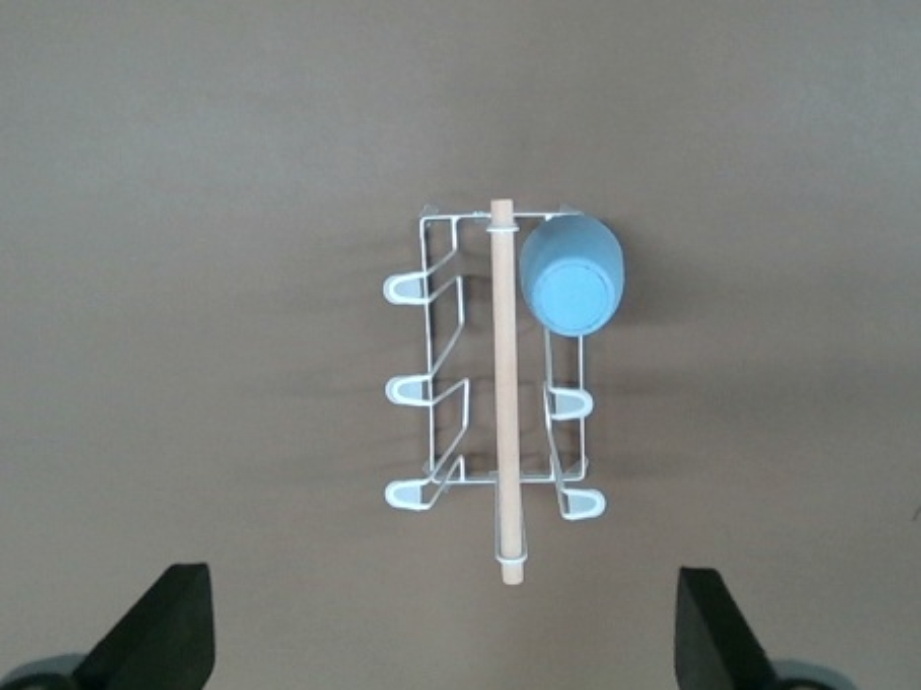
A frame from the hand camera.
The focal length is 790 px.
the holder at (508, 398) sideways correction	right by 19mm
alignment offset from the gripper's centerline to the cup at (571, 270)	right by 59mm / up by 62mm
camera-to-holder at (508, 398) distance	498mm
